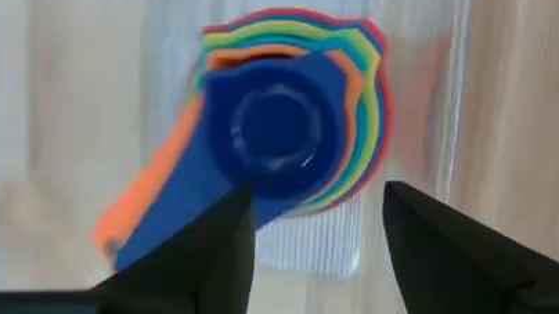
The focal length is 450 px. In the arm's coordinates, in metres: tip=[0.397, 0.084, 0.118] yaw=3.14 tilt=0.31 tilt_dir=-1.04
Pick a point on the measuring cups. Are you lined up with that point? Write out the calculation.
Measuring cups: pixel (360, 127)
Spot straight below the gripper: (328, 168)
Error right in the picture ≈ 0.011 m
Error up in the picture ≈ 0.014 m
Picture right, in the arm's axes = (cos(yaw), sin(yaw)) = (cos(3.14), sin(3.14)) = (-1.000, 0.002)
Picture up, in the arm's axes = (-sin(yaw), cos(yaw)) = (-0.002, -1.000)
Move = error right * picture right + error up * picture up = 0.011 * (-1.000, 0.002) + 0.014 * (-0.002, -1.000) = (-0.011, -0.014) m
Goal = tip + move = (0.397, 0.084) + (-0.011, -0.014) = (0.386, 0.070) m
Distance to move = sqrt((-0.011)^2 + (-0.014)^2) = 0.018 m
Lined up (within 0.02 m)? 0.018 < 0.02, so yes
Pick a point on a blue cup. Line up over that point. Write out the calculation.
Blue cup: pixel (276, 127)
Spot straight below the gripper: (328, 168)
Error right in the picture ≈ -0.019 m
Error up in the picture ≈ 0.014 m
Picture right, in the arm's axes = (cos(yaw), sin(yaw)) = (cos(3.14), sin(3.14)) = (-1.000, 0.002)
Picture up, in the arm's axes = (-sin(yaw), cos(yaw)) = (-0.002, -1.000)
Move = error right * picture right + error up * picture up = -0.019 * (-1.000, 0.002) + 0.014 * (-0.002, -1.000) = (0.019, -0.014) m
Goal = tip + move = (0.397, 0.084) + (0.019, -0.014) = (0.416, 0.070) m
Distance to move = sqrt(0.019^2 + (-0.014)^2) = 0.024 m
Lined up before moving (within 0.02 m)? 0.024 >= 0.02, so no
